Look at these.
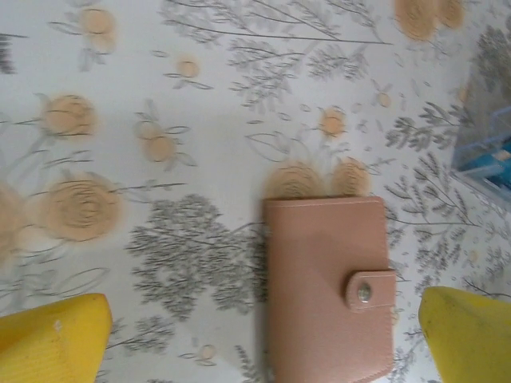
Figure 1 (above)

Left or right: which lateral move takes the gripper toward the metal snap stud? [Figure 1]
right
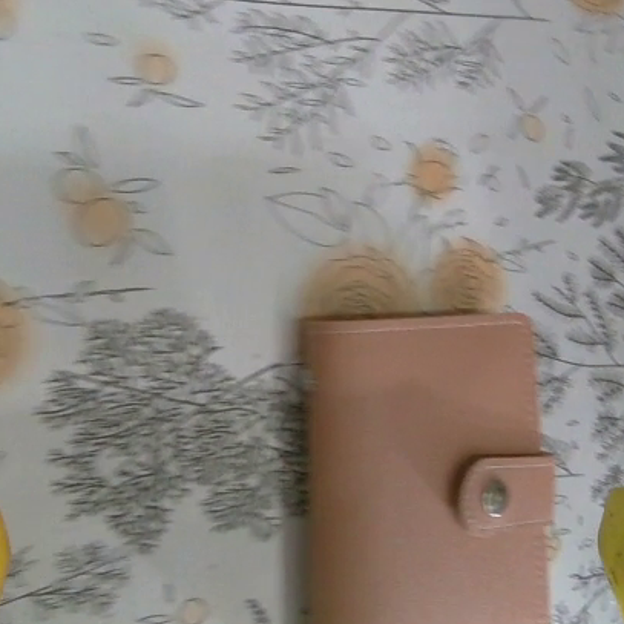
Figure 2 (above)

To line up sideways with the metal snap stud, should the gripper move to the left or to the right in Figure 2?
right
